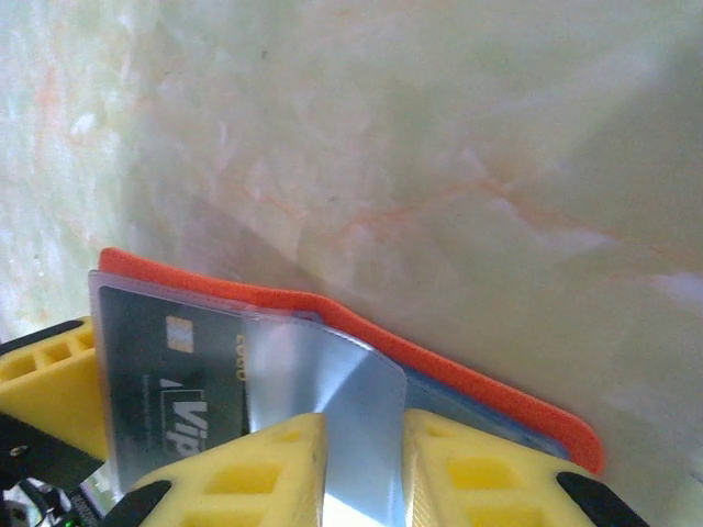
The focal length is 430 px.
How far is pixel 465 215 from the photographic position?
0.086m

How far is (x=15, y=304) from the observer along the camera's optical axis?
36.3 centimetres

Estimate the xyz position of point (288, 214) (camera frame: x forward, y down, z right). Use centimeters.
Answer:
(11.9, -1.4, -1.8)

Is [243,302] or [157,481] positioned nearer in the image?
[157,481]

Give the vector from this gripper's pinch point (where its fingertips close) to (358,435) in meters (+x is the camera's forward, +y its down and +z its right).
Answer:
(0.009, 0.004, -0.001)

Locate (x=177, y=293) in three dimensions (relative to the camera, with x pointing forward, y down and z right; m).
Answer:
(0.114, 0.008, -0.048)

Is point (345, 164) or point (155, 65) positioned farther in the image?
point (155, 65)

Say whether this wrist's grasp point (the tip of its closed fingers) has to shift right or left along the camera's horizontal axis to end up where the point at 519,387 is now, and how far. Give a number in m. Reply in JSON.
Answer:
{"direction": "right", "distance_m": 0.031}

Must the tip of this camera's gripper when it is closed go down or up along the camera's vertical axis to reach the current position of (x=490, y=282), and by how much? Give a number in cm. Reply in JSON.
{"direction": "up", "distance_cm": 3.3}

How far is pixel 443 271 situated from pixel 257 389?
58mm

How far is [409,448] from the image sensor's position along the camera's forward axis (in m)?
0.081

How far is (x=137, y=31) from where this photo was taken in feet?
0.495

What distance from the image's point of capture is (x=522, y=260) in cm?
8.0

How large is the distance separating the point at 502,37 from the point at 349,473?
0.329 feet

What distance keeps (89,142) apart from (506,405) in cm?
20.8

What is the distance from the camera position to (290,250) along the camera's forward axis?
0.122 metres

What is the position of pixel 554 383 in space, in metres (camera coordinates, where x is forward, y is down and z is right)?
(0.081, 0.023, 0.038)

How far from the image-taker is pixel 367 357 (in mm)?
98

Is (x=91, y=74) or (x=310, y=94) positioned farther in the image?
(x=91, y=74)

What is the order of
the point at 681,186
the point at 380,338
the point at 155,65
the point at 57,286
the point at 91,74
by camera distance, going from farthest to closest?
the point at 57,286 > the point at 91,74 > the point at 155,65 > the point at 380,338 > the point at 681,186

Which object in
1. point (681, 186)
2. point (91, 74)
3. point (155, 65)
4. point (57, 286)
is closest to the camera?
point (681, 186)

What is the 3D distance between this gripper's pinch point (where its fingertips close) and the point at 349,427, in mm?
11

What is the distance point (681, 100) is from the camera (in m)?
0.061

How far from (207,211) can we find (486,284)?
0.099 metres

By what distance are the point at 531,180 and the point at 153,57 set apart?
137 millimetres

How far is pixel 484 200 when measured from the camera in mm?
83

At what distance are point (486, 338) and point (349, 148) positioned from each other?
5.3 centimetres
